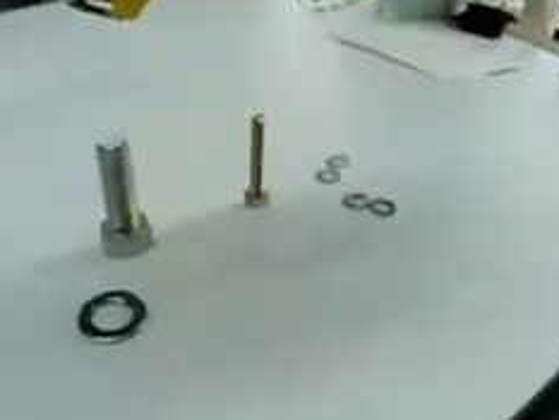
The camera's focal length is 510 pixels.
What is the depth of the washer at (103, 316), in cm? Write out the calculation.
Actual size ≈ 3.7 cm
Edge pixels: (77, 316), (147, 316)
Size in the image = 147 - 77 = 70 px
Distance from the camera = focal length * actual size / size in the image = 510 * 3.7 / 70 = 27.0 cm
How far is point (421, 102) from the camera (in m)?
0.507
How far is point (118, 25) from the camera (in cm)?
80.3
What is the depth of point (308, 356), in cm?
23.5
